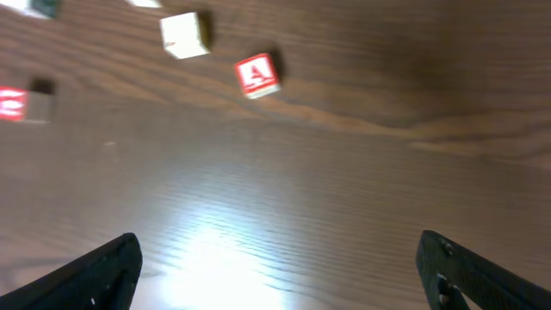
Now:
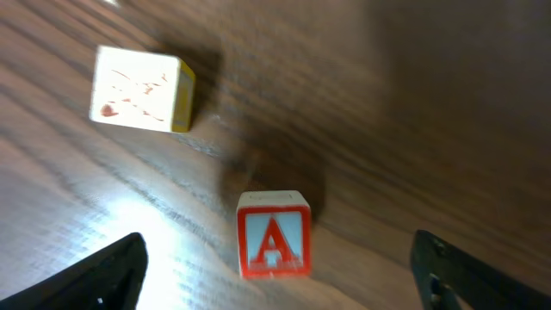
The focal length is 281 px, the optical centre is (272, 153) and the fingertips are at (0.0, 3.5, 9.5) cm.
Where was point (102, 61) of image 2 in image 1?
[163, 23]
